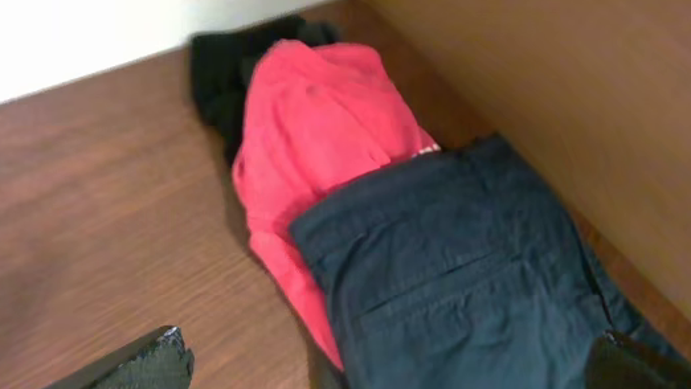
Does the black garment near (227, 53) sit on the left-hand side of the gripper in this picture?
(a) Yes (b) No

a

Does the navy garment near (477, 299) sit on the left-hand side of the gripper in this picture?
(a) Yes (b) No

b

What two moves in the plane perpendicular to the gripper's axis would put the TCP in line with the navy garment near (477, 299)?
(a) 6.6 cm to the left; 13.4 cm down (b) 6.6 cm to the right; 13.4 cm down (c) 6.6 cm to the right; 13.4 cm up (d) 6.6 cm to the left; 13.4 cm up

b

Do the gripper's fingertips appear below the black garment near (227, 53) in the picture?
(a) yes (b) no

a

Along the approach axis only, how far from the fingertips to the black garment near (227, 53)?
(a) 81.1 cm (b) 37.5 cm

b

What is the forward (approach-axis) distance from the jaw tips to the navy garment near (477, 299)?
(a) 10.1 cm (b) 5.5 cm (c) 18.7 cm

c

